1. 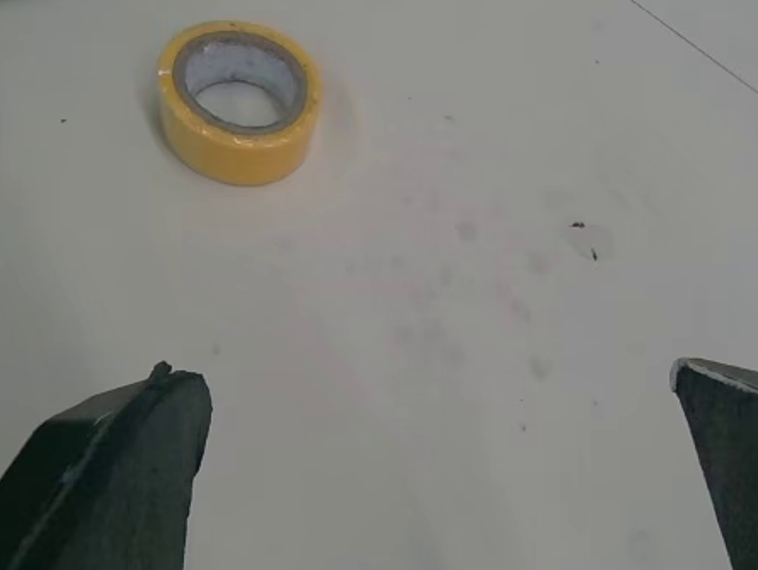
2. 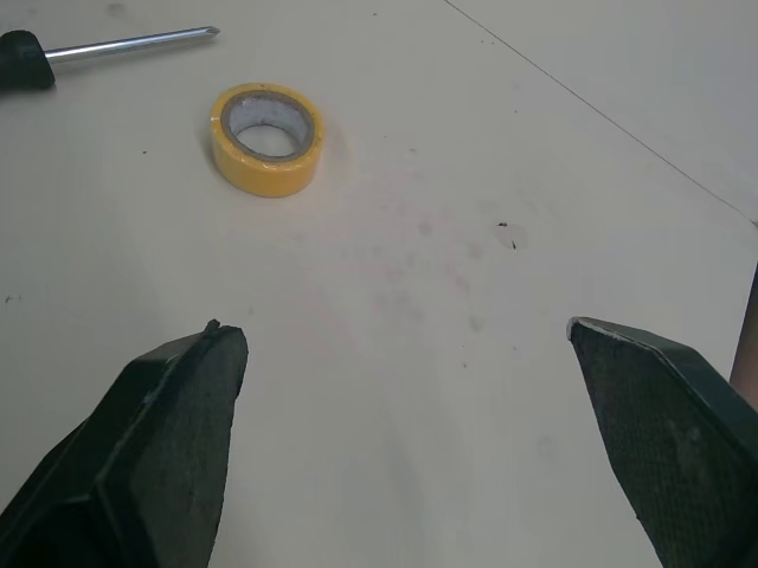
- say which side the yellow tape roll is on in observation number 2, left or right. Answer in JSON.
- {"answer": "left"}
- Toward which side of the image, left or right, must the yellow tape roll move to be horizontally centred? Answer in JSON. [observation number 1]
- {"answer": "right"}
